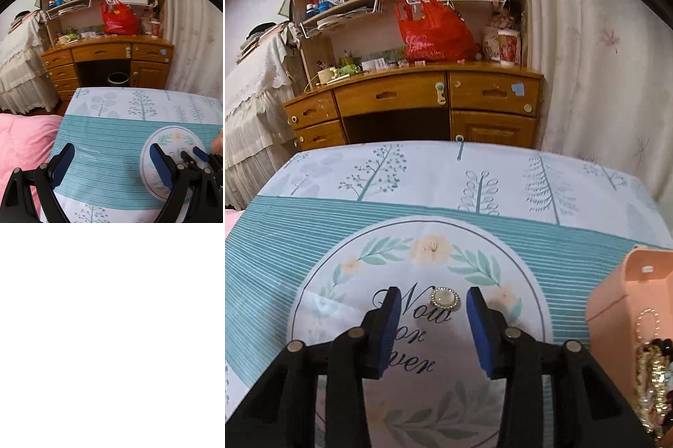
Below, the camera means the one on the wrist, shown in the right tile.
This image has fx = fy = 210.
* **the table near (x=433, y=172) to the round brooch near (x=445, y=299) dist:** 15.3 centimetres
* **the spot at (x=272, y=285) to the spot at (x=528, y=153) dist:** 34.9 centimetres
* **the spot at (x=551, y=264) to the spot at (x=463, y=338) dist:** 9.2 centimetres
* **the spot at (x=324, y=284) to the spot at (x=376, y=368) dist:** 12.0 centimetres
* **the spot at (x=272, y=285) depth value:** 14.5 centimetres
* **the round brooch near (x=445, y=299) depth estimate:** 14.1 centimetres
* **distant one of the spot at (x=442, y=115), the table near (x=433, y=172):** the spot at (x=442, y=115)
